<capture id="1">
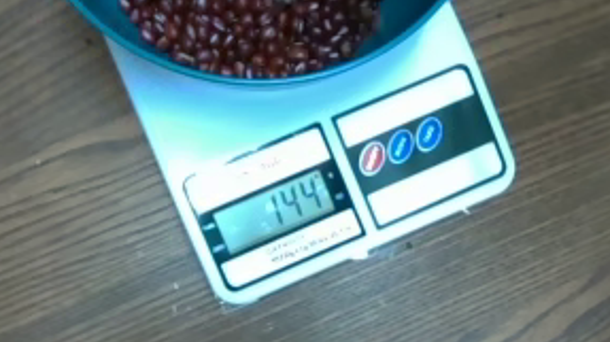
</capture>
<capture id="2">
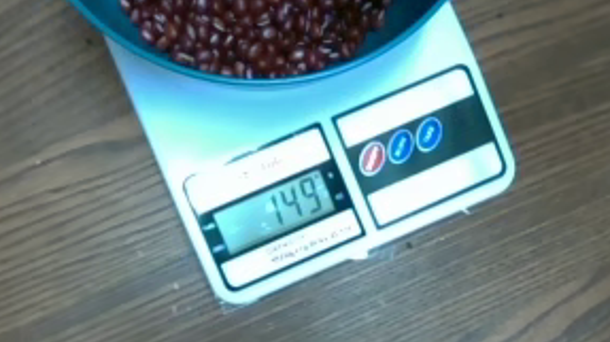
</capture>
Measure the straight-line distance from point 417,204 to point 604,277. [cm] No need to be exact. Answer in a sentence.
Point 604,277 lies at a distance from point 417,204 of about 10 centimeters.
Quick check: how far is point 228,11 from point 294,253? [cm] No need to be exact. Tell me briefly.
As the crow flies, point 228,11 to point 294,253 is 11 centimeters.
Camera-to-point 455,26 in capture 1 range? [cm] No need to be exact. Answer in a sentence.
The camera is separated from point 455,26 in capture 1 by 33 centimeters.
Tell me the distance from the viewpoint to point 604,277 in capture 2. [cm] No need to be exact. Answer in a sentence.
The distance between the camera and point 604,277 in capture 2 comes out to 34 centimeters.
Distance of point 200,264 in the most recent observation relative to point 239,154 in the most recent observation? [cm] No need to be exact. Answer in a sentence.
Taking depth into account, point 239,154 in the most recent observation and point 200,264 in the most recent observation are 6 centimeters apart.
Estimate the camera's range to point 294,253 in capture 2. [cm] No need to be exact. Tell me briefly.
The scene depth at point 294,253 in capture 2 is 31 centimeters.
